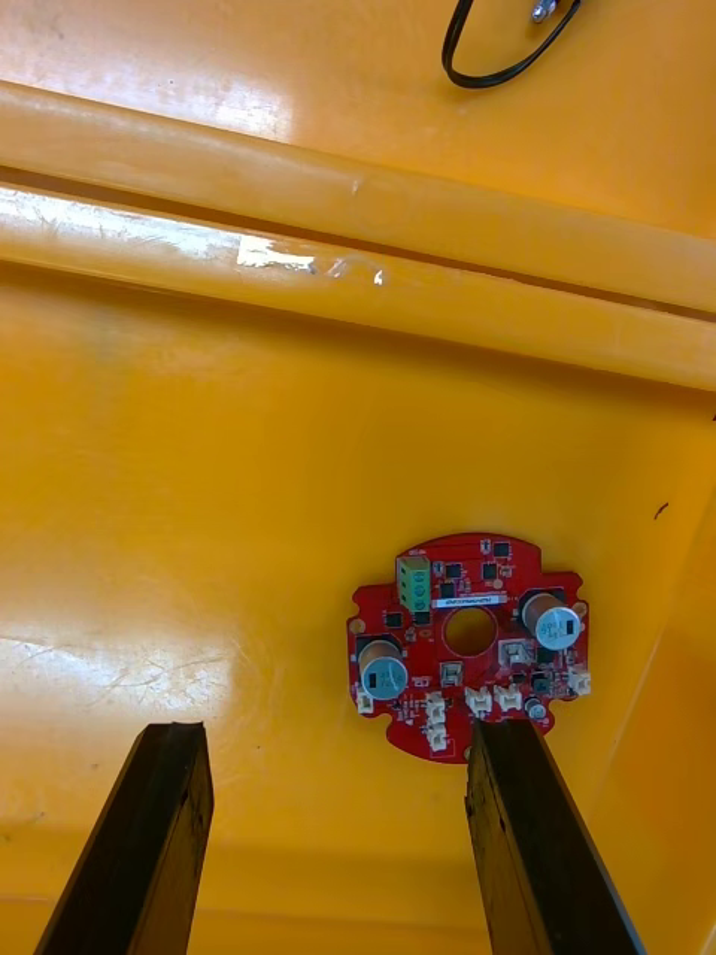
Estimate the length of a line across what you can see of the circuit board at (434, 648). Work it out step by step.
True size ≈ 9.2 cm
Edge pixels: (348, 650), (586, 645)
Size in the image = √((586 - 348)² + (650 - 645)²) = 238 px
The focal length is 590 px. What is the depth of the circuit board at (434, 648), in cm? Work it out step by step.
Distance = focal length × true size / size in the image = 590 × 9.2 / 238 = 22.8 cm
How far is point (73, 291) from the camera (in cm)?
18.3
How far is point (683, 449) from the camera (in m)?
0.210
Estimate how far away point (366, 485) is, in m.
0.206
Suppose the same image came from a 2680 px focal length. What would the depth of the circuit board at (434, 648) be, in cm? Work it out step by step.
Distance = focal length × true size / size in the image = 2680 × 9.2 / 238 = 103.6 cm
